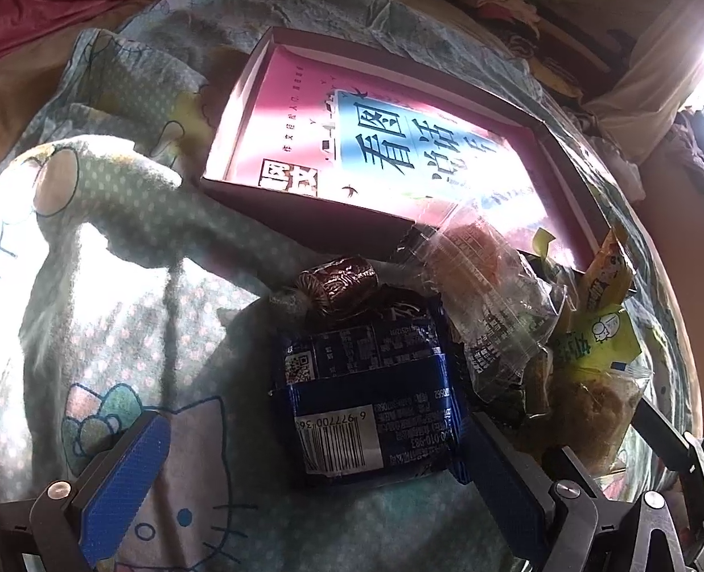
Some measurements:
- foreground pick, the point at [558, 174] vs the point at [446, 378]: the point at [446, 378]
- larger camera distance the point at [410, 66] or the point at [167, 561]: the point at [410, 66]
- depth of the dark blue packet at [363, 381]: 11 cm
- range to the point at [254, 497]: 11 cm
